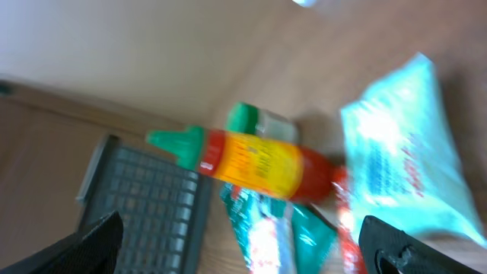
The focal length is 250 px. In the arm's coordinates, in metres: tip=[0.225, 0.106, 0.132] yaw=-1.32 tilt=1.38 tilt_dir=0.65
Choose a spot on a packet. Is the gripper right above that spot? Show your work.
Packet: pixel (408, 189)
Going straight down, the gripper lands at: (462, 269)
Offset right in the image ≈ 0.010 m, ignoring height (the point only appears left of the landing spot because of the viewpoint)
Offset up in the image ≈ 0.038 m
Image right, in the arm's axes = (cos(yaw), sin(yaw)) = (cos(-1.32), sin(-1.32)) = (0.248, -0.969)
Image up, in the arm's axes = (-sin(yaw), cos(yaw)) = (0.969, 0.248)
Move = offset right × image right + offset up × image up = 0.010 × (0.248, -0.969) + 0.038 × (0.969, 0.248) = (0.039, 0.000) m
Target = tip + move = (0.225, 0.106) + (0.039, 0.000) = (0.264, 0.106) m
Length of the move = √(0.039² + 0.000²) = 0.039 m
Lined up (within 0.02 m)? 0.039 ≥ 0.02, so no
